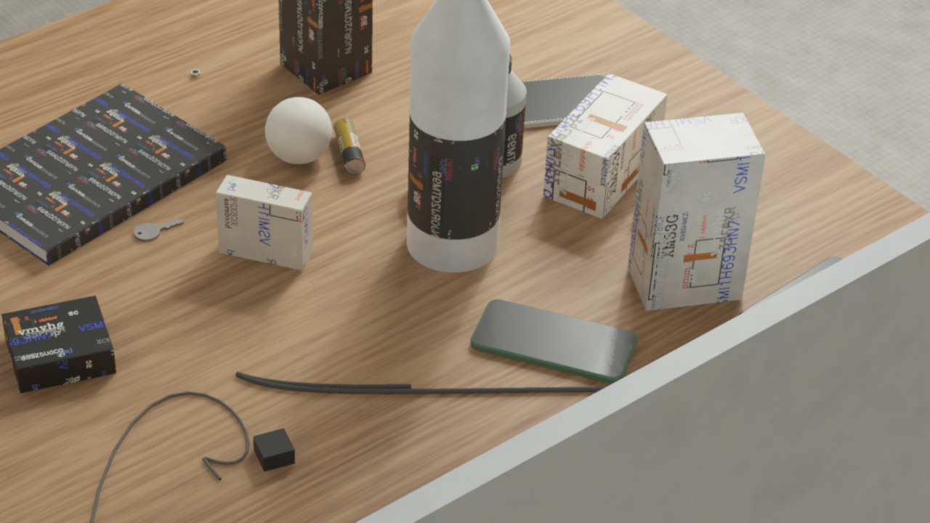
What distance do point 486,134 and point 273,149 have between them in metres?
0.282

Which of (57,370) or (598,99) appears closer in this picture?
(57,370)

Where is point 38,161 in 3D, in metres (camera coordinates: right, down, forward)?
(-0.420, -0.098, 2.010)

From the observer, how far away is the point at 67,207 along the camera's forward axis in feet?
6.419

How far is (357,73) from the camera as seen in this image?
7.098 ft

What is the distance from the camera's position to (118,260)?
6.321ft

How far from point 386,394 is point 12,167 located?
18.67 inches

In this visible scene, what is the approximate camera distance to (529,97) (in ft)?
7.020

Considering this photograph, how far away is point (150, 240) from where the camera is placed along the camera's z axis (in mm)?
1949

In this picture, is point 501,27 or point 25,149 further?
point 25,149

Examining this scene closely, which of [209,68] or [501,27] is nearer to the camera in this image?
[501,27]

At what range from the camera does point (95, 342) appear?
1.794m

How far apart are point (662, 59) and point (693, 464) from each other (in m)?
0.909

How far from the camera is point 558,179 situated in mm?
2001

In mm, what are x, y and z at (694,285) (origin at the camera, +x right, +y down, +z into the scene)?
(212, 22, 1889)

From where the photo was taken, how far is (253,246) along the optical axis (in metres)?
1.922

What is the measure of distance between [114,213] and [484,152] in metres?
0.373
